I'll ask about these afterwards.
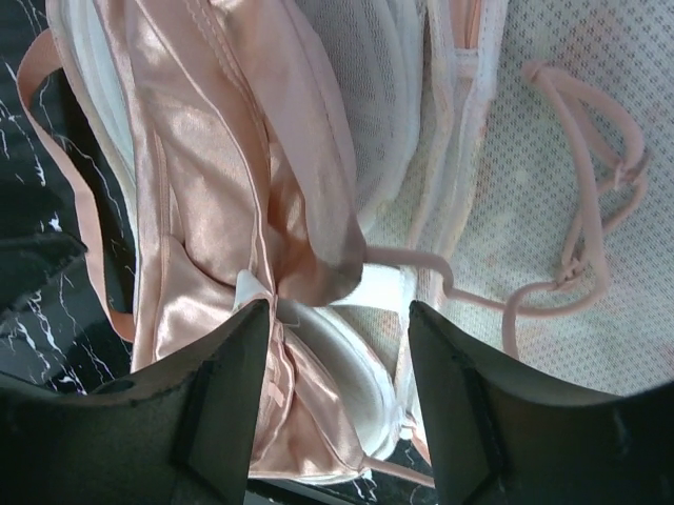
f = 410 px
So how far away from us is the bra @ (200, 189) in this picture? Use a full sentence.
Seen from the camera, the bra @ (200, 189) lies at a depth of 16.8 cm.

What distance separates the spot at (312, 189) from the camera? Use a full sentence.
Relative to the camera, the spot at (312, 189) sits at a depth of 12.4 cm.

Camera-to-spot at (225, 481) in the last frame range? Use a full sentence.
The spot at (225, 481) in the last frame sits 9.4 cm from the camera.

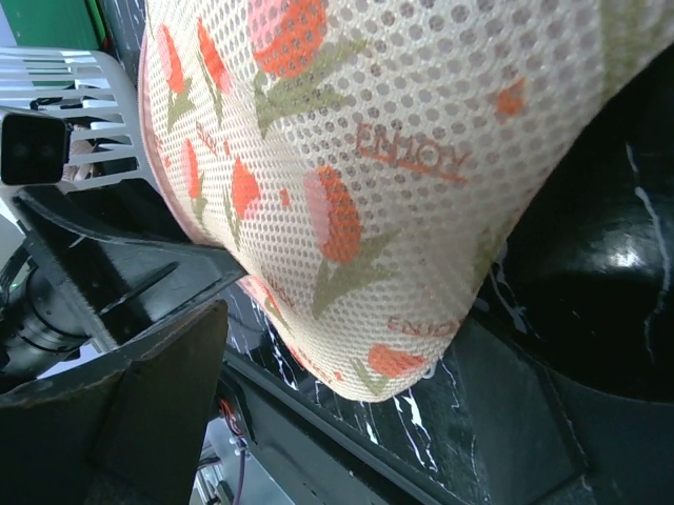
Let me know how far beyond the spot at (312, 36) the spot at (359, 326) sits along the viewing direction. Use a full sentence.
The spot at (359, 326) sits deeper in the scene than the spot at (312, 36), by 3.6 cm.

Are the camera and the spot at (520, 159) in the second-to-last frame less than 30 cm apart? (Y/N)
Y.

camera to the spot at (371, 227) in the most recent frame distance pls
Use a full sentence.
The distance between the lens and the spot at (371, 227) in the most recent frame is 10.6 cm.

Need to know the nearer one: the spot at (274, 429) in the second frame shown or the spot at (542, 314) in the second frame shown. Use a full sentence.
Looking at the spot at (274, 429) in the second frame shown and the spot at (542, 314) in the second frame shown, the camera sits closer to the spot at (542, 314) in the second frame shown.

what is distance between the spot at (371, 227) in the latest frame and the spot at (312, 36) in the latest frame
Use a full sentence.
The segment joining the spot at (371, 227) in the latest frame and the spot at (312, 36) in the latest frame has a length of 4.6 cm.

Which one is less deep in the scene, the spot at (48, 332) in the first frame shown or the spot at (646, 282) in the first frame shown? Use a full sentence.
Of the spot at (48, 332) in the first frame shown and the spot at (646, 282) in the first frame shown, the camera is closer to the spot at (646, 282) in the first frame shown.

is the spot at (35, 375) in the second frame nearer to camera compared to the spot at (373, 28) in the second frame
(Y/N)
N.

